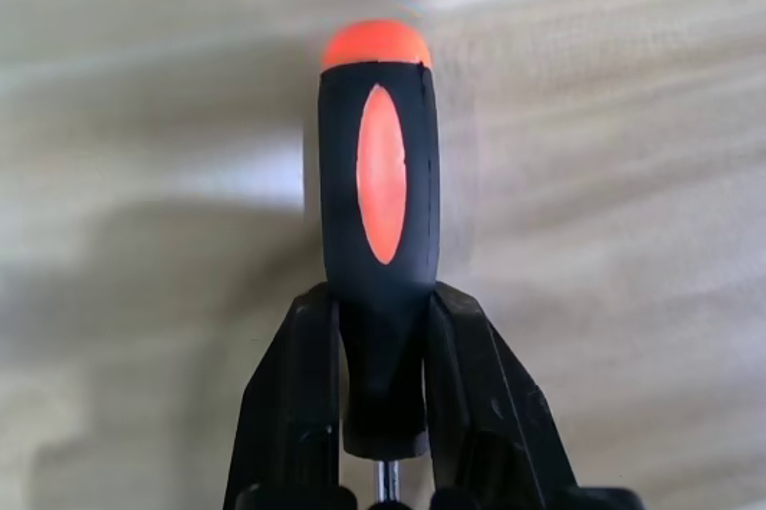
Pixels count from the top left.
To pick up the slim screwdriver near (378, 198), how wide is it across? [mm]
22
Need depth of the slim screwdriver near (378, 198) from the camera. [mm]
104
